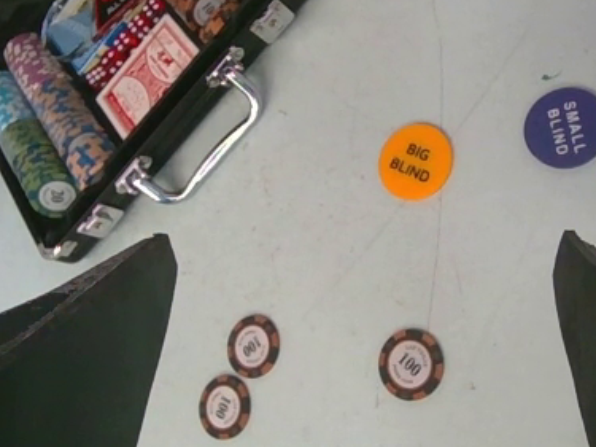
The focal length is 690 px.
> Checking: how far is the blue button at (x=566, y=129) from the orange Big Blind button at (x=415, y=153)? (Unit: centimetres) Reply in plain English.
The 3D distance between the blue button at (x=566, y=129) and the orange Big Blind button at (x=415, y=153) comes to 9.3 centimetres.
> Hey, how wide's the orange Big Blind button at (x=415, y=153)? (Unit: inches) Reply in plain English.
From the image, the width of the orange Big Blind button at (x=415, y=153) is estimated at 1.9 inches.
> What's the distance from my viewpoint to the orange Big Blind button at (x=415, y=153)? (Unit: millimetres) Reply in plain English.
The estimated depth of the orange Big Blind button at (x=415, y=153) from the camera is 429 millimetres.
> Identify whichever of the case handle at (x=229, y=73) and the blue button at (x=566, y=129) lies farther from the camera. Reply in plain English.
Checking the case handle at (x=229, y=73) against the blue button at (x=566, y=129), the farther from the camera turns out to be the case handle.
